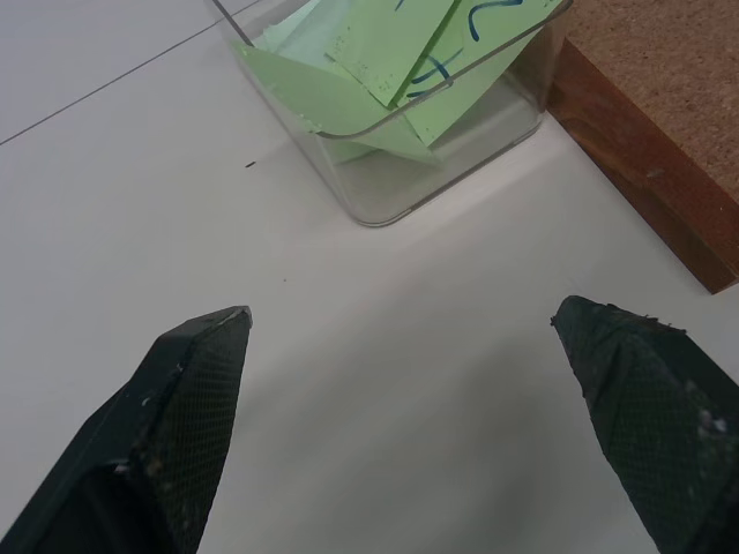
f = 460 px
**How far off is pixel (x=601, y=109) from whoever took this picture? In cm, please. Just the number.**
17.8

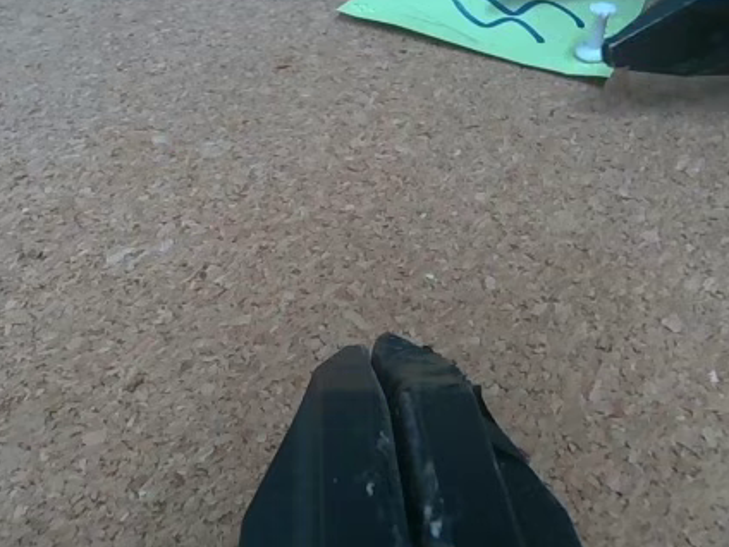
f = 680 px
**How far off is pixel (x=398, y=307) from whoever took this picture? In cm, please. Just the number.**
11.5

